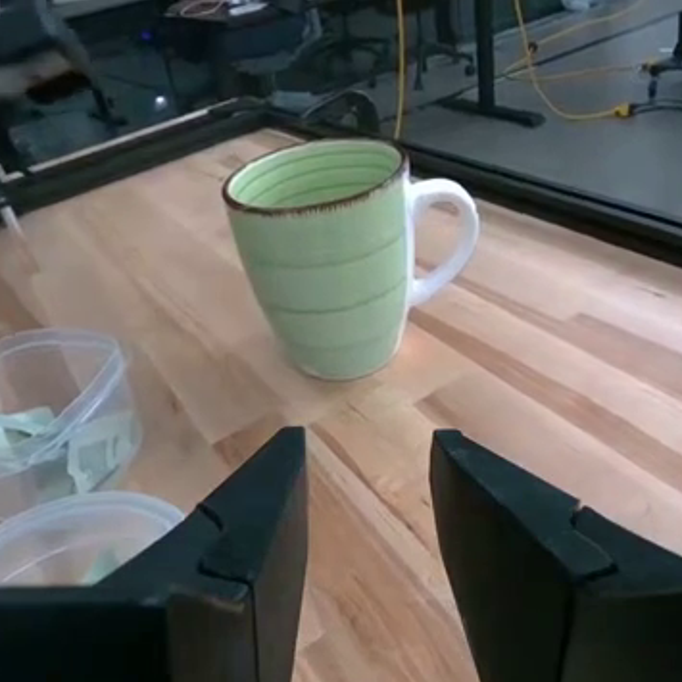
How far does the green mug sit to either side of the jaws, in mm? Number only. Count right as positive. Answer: -7
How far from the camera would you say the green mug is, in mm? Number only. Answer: 282
